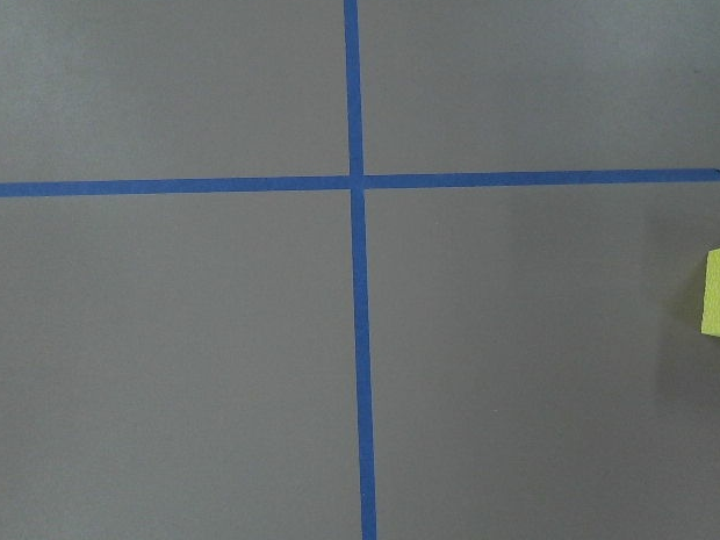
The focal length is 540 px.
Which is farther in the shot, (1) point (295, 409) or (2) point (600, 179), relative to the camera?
(2) point (600, 179)

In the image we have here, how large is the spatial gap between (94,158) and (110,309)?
0.107 m

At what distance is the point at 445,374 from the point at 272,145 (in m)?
0.202

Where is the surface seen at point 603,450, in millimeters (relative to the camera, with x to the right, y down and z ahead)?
(168, 125, 372)

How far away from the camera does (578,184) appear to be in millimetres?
390

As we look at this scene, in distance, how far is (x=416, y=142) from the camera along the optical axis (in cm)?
38.8

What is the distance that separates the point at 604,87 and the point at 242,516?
397 mm

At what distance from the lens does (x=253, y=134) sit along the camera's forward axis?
1.258 ft

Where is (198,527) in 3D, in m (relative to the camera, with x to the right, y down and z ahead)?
(-0.108, 0.171, 0.357)

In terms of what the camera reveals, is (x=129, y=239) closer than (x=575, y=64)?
Yes

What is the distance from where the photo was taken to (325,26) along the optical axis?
0.393 metres

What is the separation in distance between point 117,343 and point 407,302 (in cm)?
19.9

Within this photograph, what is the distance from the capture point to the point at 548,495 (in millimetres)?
368

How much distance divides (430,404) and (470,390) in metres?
0.030

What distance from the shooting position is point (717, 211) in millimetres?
392

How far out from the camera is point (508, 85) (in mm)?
395

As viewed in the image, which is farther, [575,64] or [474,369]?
[575,64]

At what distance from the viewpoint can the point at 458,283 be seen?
37.9 cm

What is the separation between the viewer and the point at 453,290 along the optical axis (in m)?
0.379

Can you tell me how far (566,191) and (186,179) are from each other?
0.270 meters

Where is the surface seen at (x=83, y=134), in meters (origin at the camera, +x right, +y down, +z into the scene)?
(-0.194, -0.095, 0.378)
